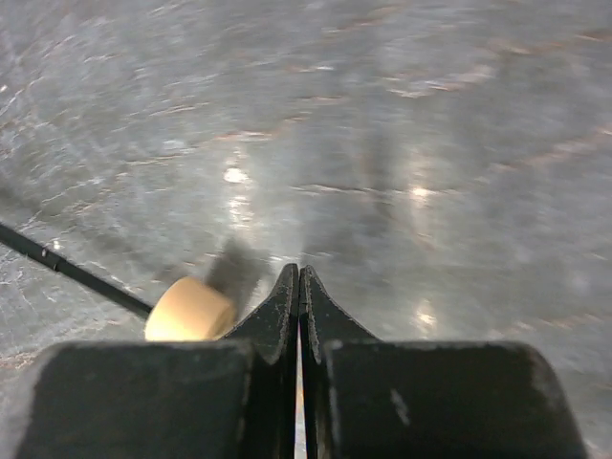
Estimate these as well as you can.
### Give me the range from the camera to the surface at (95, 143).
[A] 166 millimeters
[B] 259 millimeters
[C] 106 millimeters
[A] 166 millimeters

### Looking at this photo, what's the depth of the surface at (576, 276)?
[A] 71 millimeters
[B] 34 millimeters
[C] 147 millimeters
[C] 147 millimeters

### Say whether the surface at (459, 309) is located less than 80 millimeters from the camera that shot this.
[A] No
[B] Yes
[A] No

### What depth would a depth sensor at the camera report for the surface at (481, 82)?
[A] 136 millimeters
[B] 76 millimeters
[A] 136 millimeters

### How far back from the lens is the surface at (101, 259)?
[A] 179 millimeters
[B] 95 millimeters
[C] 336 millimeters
[A] 179 millimeters

